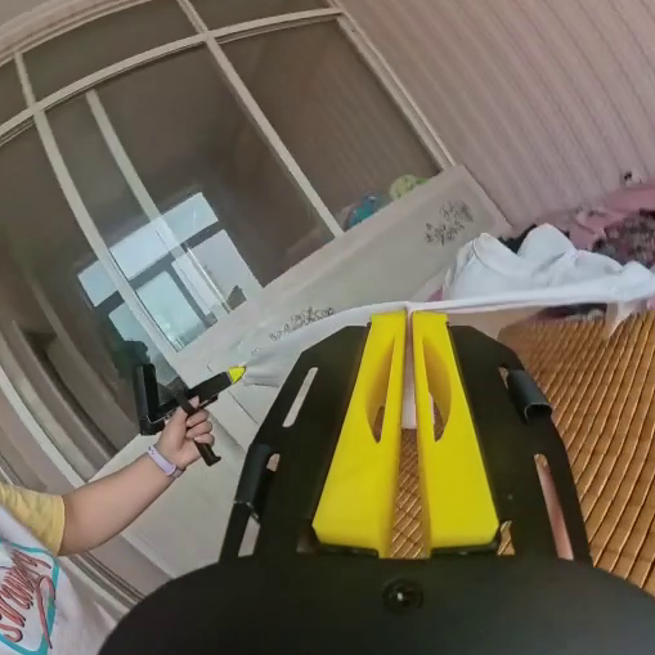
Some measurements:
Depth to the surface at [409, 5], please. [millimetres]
The surface at [409, 5] has a depth from the camera of 1501mm.

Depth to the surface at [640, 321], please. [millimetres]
The surface at [640, 321] has a depth from the camera of 565mm.

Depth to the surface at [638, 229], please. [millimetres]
The surface at [638, 229] has a depth from the camera of 746mm.

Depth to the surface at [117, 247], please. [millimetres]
The surface at [117, 247] has a depth from the camera of 1393mm.

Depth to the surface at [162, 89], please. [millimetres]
The surface at [162, 89] has a depth from the camera of 1560mm.

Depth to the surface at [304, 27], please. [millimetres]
The surface at [304, 27] has a depth from the camera of 1824mm.

